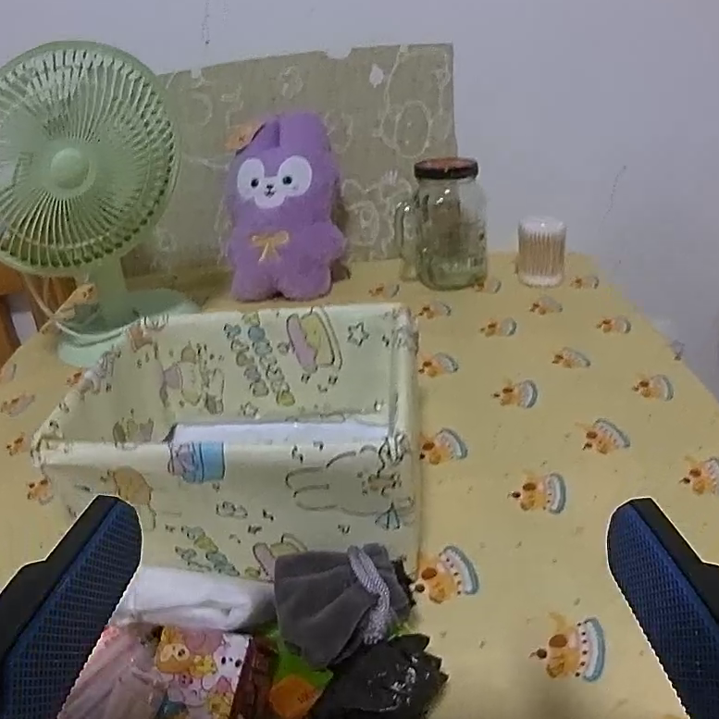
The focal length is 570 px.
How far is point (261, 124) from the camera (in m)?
0.650
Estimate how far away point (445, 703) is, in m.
0.218
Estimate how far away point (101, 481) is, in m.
0.254
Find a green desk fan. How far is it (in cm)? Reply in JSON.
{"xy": [67, 189], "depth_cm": 42.5}
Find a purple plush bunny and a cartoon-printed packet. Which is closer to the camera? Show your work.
Purple plush bunny: at (279, 216), depth ≈ 62.3 cm
Cartoon-printed packet: at (202, 698), depth ≈ 19.1 cm
Comparison: 19.1 < 62.3
Answer: cartoon-printed packet
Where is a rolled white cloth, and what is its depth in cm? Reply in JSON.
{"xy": [192, 600], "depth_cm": 21.5}
